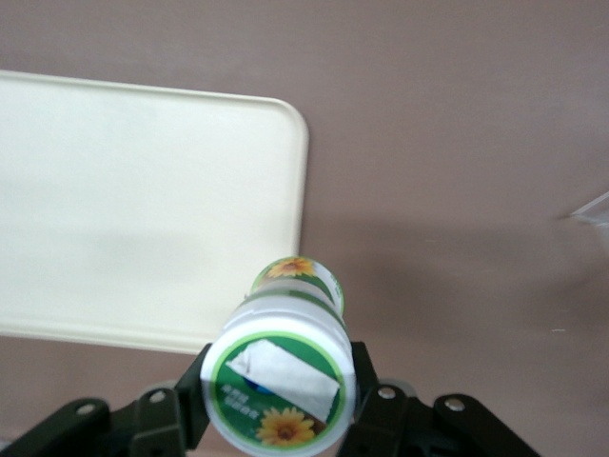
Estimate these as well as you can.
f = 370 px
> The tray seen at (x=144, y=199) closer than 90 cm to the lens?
yes
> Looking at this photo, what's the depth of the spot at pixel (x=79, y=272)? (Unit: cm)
38 cm
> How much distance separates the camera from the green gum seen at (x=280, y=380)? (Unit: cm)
12 cm
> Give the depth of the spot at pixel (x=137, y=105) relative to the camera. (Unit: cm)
34 cm
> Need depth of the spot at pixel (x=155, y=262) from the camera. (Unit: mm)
378 mm
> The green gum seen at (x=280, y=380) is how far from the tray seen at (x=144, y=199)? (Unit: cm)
30 cm
